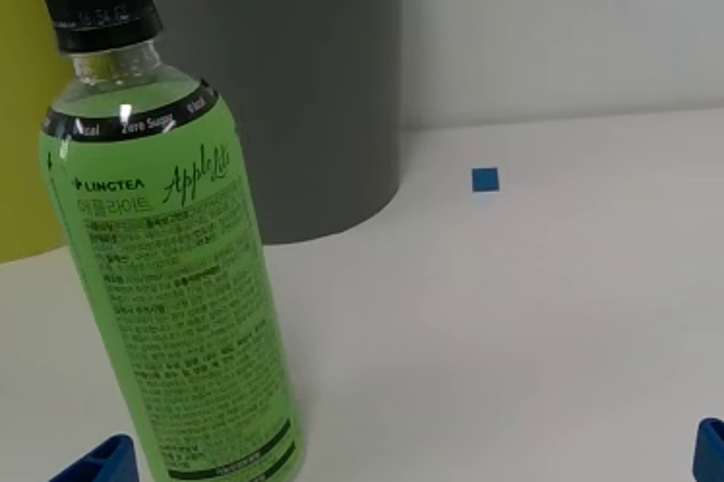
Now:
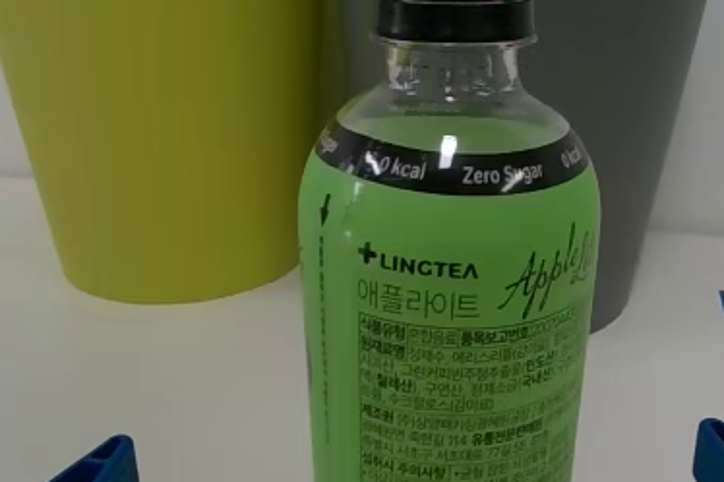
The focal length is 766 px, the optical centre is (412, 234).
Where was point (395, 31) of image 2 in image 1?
[70, 47]
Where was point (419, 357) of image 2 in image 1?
[125, 239]
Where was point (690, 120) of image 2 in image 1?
[439, 32]
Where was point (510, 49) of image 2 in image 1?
[149, 44]
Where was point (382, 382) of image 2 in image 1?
[110, 259]
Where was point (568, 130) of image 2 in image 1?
[197, 87]
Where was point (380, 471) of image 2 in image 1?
[126, 315]
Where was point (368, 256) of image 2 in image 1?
[78, 185]
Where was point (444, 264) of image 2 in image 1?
[122, 182]
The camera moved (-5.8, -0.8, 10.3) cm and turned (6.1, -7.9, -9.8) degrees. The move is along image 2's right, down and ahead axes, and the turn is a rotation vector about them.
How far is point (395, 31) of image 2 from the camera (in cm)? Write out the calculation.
Match in image 1: (70, 47)
Lens distortion: small
Without the rotation = (70, 47) rotated by (-6.1, 7.9, 9.8) degrees = (223, 95)
Shift in x = 223 − 395 = -172 px
Pixels from centre = 223 − 412 = -189 px
Depth = (focal length × move right − pixels from centre × move ahead) ÷ shift = (766 × (-5.8) − (-189) × 10.3) ÷ (-172) = (-4442.8 − (-1946.7)) ÷ (-172) = -2496.1 ÷ (-172) = 14.5 cm
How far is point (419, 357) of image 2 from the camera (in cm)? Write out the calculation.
Match in image 1: (125, 239)
Lens distortion: small
Without the rotation = (125, 239) rotated by (-6.1, 7.9, 9.8) degrees = (235, 280)
Shift in x = 235 − 419 = -184 px
Pixels from centre = 235 − 412 = -177 px
Depth = (focal length × move right − pixels from centre × move ahead) ÷ shift = (766 × (-5.8) − (-177) × 10.3) ÷ (-184) = (-4442.8 − (-1823.1)) ÷ (-184) = -2619.7 ÷ (-184) = 14.2 cm
